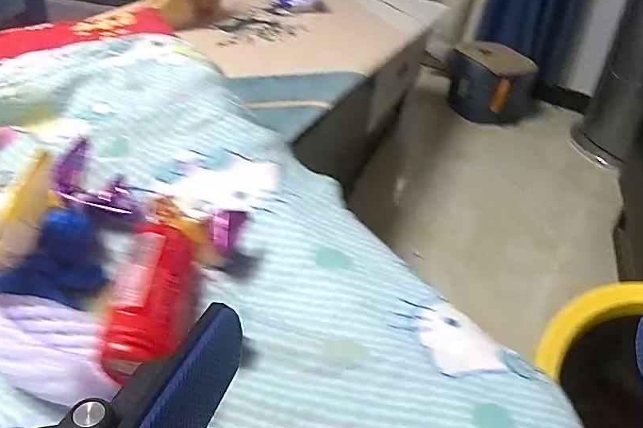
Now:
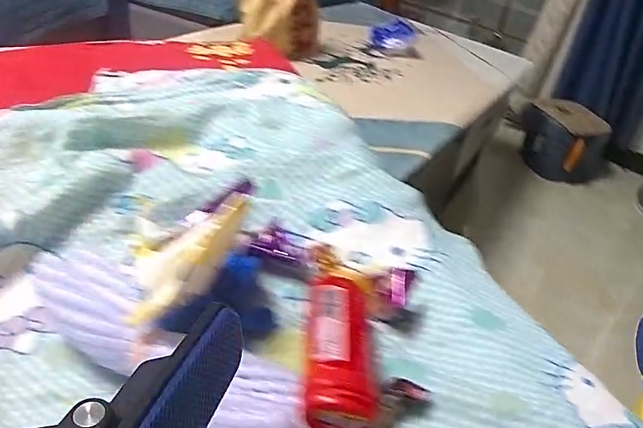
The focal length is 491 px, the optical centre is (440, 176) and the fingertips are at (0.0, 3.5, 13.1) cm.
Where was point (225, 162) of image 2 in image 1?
[83, 129]
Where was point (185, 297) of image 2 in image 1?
[7, 257]
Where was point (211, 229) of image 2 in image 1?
[21, 186]
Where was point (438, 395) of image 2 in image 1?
[263, 343]
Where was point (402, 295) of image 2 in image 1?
[225, 237]
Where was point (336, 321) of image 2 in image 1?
[142, 267]
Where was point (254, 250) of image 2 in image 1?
[90, 208]
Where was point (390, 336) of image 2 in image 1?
[221, 283]
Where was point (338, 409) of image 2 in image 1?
[126, 356]
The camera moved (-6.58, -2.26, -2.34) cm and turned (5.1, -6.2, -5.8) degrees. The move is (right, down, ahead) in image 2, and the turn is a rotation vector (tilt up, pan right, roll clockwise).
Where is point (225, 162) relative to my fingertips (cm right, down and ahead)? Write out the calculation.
Match in image 1: (83, 129)
Lens distortion: too large to triangulate
Depth ≈ 33.9 cm
Right of the camera ≈ -15.9 cm
Down from the camera ≈ -1.0 cm
From the fingertips = (right, down, depth) - fingertips = (-15.9, -1.0, 33.9) - (0.0, 3.5, 13.1) = (-15.9, -4.5, 20.8) cm
Would closing now pinch that exact spot? no
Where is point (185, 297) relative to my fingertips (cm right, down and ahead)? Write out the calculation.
Match in image 1: (7, 257)
Lens distortion: too large to triangulate
Depth ≈ 19.4 cm
Right of the camera ≈ -11.4 cm
Down from the camera ≈ 5.4 cm
From the fingertips = (right, down, depth) - fingertips = (-11.4, 5.4, 19.4) - (0.0, 3.5, 13.1) = (-11.4, 1.9, 6.3) cm
Would closing now pinch that exact spot? no
